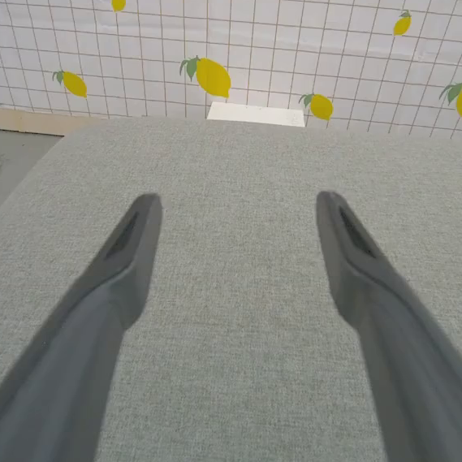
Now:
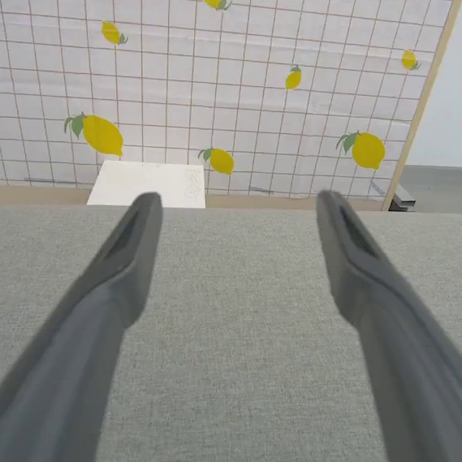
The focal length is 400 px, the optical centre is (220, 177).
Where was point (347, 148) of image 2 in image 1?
[451, 98]
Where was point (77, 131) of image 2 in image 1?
[191, 74]
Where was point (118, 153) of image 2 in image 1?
[225, 95]
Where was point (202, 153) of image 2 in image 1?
[303, 98]
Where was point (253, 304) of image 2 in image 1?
[381, 191]
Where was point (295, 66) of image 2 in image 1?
[405, 12]
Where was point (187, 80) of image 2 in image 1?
[295, 25]
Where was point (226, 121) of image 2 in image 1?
[329, 67]
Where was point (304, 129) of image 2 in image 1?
[408, 77]
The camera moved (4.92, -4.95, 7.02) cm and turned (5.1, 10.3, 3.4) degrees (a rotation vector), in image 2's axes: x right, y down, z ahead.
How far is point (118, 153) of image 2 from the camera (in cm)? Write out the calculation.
In image 1: (225, 95)
Lens distortion: small
Corrected for the turn = (225, 95) rotated by (-5.1, -10.3, -3.4) degrees = (149, 133)
Shift in x = 149 - 118 = 31 px
Pixels from centre = 149 - 220 = -71 px
Depth = (focal length * move right - pixels from centre * move ahead) / shift = (400 * 4.92 - (-71) * 7.02) / 31 = (1968 - (-498.42)) / 31 = 2466.42 / 31 = 79.6 cm
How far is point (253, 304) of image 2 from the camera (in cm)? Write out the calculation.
In image 1: (381, 191)
Lens distortion: small
Corrected for the turn = (381, 191) rotated by (-5.1, -10.3, -3.4) degrees = (305, 218)
Shift in y = 218 - 304 = -86 px
Pixels from centre = 218 - 177 = 41 px
Depth = (focal length * move down - pixels from centre * move ahead) / shift = (400 * (-4.95) - 41 * 7.02) / (-86) = (-1980 - 287.82) / (-86) = -2267.82 / (-86) = 26.4 cm
